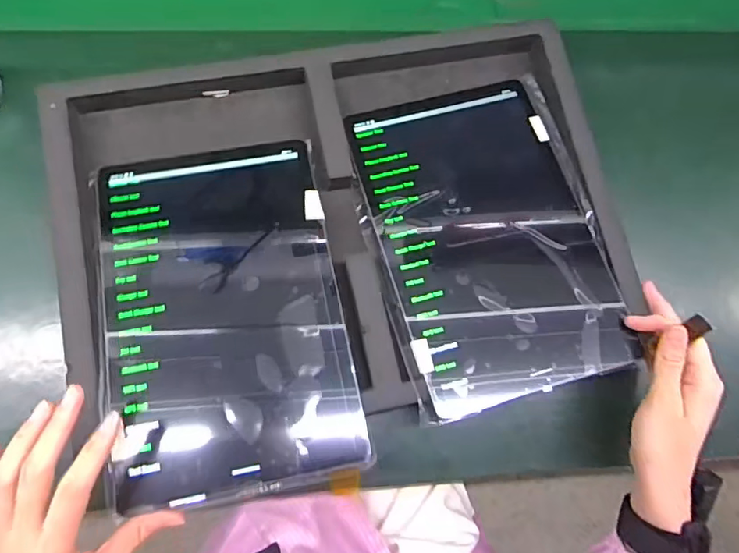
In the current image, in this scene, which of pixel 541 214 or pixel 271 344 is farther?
pixel 541 214

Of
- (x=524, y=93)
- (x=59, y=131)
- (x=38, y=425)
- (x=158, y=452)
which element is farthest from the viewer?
(x=524, y=93)

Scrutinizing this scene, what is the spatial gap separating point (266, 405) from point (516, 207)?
25.3 cm

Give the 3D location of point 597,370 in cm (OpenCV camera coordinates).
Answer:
(16.9, 7.0, 39.9)

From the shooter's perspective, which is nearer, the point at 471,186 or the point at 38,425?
the point at 38,425

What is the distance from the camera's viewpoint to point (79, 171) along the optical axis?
38.6cm

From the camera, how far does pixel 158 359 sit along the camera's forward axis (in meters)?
0.363

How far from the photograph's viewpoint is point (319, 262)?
40.0 cm

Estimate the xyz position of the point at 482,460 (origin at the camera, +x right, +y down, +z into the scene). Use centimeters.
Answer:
(8.5, 13.8, 40.2)

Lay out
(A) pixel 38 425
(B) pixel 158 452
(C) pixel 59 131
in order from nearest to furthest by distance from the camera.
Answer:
1. (A) pixel 38 425
2. (B) pixel 158 452
3. (C) pixel 59 131

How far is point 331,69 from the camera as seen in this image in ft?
1.406

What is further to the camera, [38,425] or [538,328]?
[538,328]

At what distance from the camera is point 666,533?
0.364 m

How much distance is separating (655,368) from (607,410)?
67 millimetres

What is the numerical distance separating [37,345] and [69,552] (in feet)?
0.563

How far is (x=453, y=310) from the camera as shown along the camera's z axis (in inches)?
15.79

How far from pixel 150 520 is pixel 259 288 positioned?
16.6cm

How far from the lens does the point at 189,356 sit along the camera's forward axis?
0.366 meters

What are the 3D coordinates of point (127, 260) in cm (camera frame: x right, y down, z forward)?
(-18.0, -1.2, 38.2)

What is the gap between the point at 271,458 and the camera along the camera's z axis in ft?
1.150

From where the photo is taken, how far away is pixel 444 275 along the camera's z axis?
16.14 inches

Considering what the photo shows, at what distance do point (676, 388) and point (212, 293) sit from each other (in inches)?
13.14

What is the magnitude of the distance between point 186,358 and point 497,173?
11.33 inches
